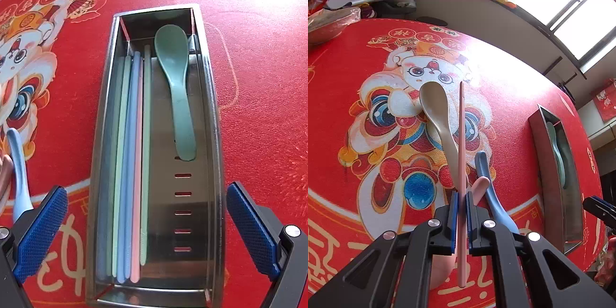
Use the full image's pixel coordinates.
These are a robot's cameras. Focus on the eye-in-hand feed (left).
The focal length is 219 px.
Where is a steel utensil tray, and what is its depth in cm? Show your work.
Position in the image: (215, 143)
Opposite edges: (92, 157), (222, 159)
Size in pixels = √((222 - 92)² + (159 - 157)²) = 130 px
Physical size ≈ 9.5 cm
Distance from the camera = focal length × physical size / size in pixels = 219 × 9.5 / 130 = 16.0 cm
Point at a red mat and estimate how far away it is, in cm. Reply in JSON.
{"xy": [307, 73], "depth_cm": 19.3}
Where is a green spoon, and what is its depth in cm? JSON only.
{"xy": [178, 87], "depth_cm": 19.5}
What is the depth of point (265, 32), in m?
0.224
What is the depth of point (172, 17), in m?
0.218
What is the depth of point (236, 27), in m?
0.235
